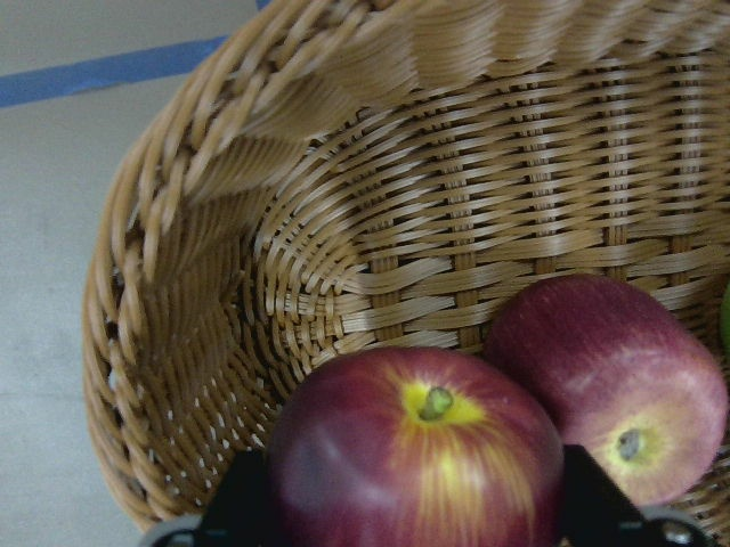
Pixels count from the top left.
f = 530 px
nearer of the red apple located at <616, 382> and the dark maroon apple located at <416, 467>:
The dark maroon apple
straight-line distance the dark maroon apple located at <416, 467> to the red apple located at <616, 382>:
8.3 cm
the spot at pixel <688, 138> camera distance:
21.1 cm
